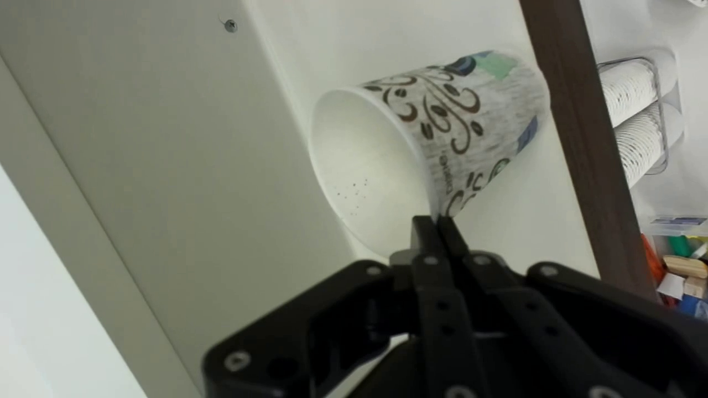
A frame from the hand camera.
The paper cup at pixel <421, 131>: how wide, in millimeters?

65 millimeters

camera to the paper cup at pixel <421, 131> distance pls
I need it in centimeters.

15.8 centimeters

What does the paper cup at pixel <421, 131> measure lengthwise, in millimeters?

129 millimeters

